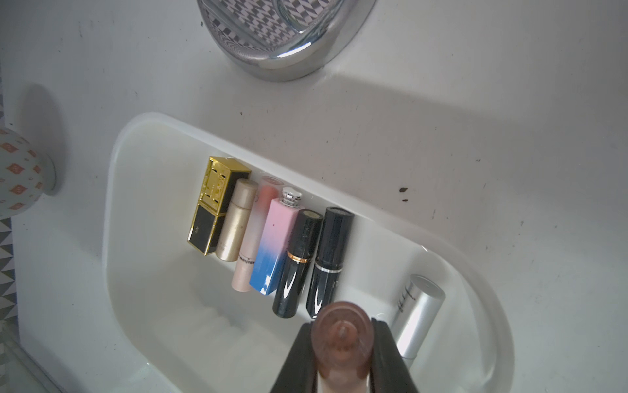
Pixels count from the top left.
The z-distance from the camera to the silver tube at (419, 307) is fourteen centimetres.
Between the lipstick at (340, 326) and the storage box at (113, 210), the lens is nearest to the lipstick.
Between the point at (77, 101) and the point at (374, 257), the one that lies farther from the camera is the point at (77, 101).
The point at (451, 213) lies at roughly fourteen centimetres from the camera.
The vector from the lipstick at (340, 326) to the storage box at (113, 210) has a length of eighteen centimetres.
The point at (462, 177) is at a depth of fourteen centimetres.
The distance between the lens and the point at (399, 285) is sixteen centimetres.
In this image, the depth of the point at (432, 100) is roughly fourteen centimetres.
